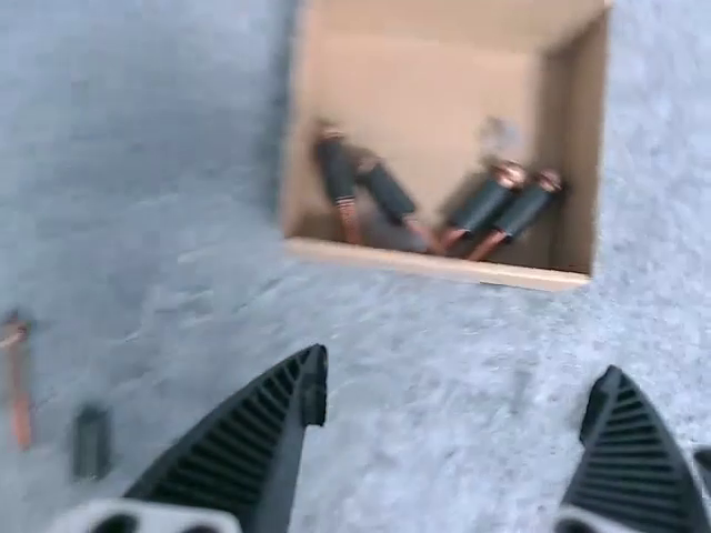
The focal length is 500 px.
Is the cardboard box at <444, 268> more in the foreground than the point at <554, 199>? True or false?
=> True
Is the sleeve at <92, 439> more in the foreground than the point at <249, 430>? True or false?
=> False
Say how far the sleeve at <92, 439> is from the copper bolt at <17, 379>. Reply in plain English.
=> It comes to 6 cm.
